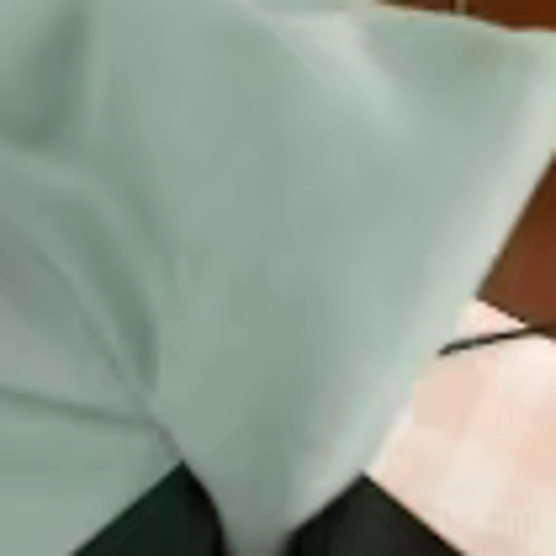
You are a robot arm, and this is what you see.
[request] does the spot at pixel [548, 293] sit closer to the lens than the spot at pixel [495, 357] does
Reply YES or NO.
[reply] NO.
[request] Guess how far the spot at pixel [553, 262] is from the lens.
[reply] 1.359 m.
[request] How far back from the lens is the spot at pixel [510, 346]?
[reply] 0.619 m.
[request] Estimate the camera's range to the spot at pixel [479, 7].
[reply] 1.281 m.
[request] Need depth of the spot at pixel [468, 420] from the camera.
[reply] 0.610 m.
